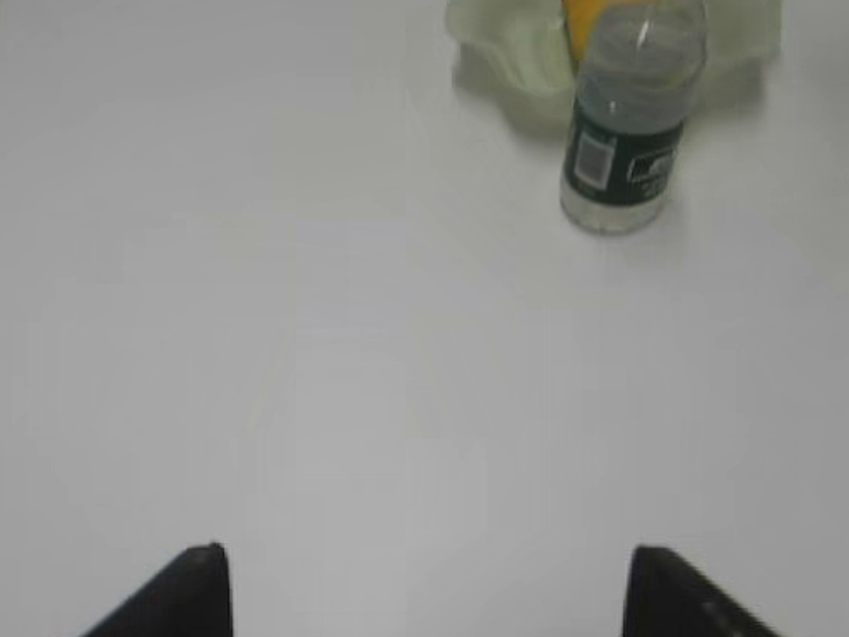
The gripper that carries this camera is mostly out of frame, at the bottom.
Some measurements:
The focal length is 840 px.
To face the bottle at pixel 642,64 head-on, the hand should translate 10 centimetres to the right and 7 centimetres up.
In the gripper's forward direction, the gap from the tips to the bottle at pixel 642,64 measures 31 centimetres.
